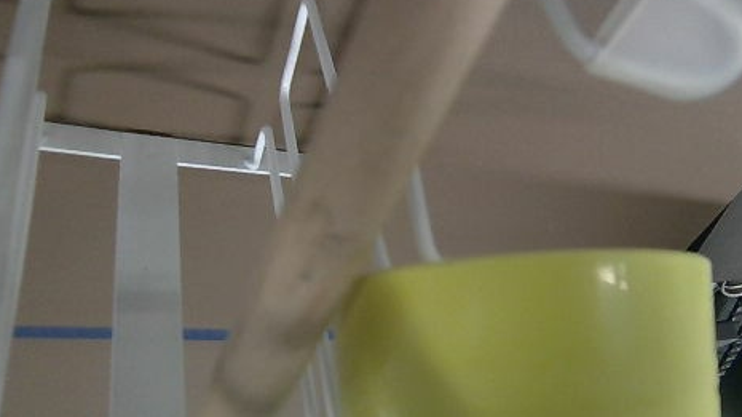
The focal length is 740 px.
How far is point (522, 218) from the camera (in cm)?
39.9
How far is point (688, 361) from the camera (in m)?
0.113
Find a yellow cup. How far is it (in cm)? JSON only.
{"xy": [530, 411], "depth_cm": 10.2}
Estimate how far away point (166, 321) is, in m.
0.234
